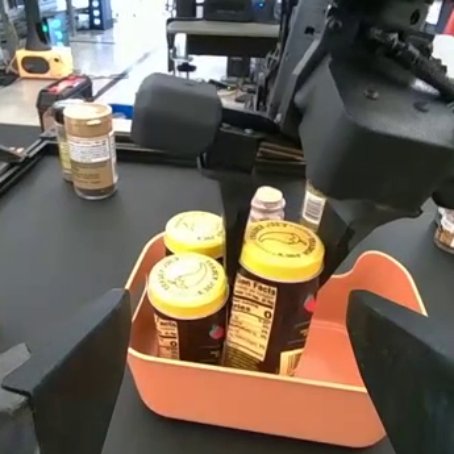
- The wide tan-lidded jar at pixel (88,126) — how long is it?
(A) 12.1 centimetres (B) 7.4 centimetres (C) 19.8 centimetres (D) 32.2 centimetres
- (A)
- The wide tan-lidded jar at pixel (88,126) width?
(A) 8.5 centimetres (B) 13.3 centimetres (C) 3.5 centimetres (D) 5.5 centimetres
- (D)
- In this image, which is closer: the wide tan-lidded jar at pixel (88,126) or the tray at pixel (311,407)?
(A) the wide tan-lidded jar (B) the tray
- (B)
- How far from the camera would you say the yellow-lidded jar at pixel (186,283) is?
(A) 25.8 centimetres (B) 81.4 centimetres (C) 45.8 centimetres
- (A)
